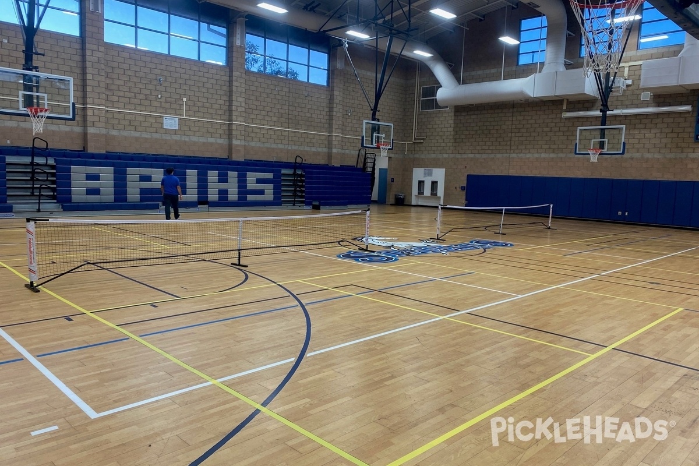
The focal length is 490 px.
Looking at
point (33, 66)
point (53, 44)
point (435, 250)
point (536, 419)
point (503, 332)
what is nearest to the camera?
point (536, 419)

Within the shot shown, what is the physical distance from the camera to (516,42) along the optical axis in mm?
24703

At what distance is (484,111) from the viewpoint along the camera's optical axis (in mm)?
28672

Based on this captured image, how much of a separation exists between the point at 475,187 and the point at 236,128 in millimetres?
14485

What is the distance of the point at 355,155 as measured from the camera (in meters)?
30.5

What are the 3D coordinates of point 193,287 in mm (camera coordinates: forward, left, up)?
(7844, 2505, -876)

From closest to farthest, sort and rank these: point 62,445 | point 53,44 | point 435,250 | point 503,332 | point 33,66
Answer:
1. point 62,445
2. point 503,332
3. point 435,250
4. point 33,66
5. point 53,44

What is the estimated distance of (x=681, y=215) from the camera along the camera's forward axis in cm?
2261

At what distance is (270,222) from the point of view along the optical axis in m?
19.4

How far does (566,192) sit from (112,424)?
86.1 ft

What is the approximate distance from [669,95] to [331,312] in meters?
22.5

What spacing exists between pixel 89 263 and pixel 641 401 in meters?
8.27

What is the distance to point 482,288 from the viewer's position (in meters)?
8.54

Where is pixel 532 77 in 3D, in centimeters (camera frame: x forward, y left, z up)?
(2445, -918, 781)

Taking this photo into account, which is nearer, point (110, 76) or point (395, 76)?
point (110, 76)

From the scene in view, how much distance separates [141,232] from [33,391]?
436 inches

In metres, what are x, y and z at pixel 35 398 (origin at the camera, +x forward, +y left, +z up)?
(3.92, 2.53, -1.33)

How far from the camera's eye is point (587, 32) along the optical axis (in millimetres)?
17469

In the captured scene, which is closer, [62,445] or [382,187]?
[62,445]

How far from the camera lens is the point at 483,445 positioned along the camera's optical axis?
11.3ft

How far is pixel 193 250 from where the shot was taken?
11.5m

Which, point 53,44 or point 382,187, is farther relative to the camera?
point 382,187

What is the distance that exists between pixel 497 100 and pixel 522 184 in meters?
4.91
